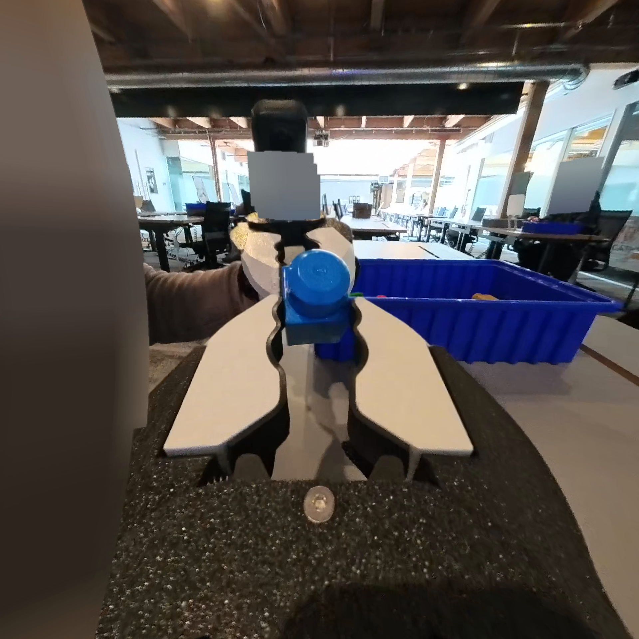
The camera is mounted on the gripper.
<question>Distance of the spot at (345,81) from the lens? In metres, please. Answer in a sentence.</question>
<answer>The camera is 3.89 meters from the spot at (345,81).</answer>
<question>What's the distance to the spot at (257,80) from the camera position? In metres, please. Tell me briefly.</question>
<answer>Estimated at 3.98 meters.</answer>
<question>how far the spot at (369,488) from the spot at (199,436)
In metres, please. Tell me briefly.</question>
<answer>About 0.04 meters, straight-line.</answer>
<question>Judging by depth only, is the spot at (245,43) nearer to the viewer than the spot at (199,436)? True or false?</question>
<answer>False.</answer>
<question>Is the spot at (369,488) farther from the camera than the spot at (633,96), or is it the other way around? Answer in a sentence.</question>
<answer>I think the spot at (633,96).</answer>
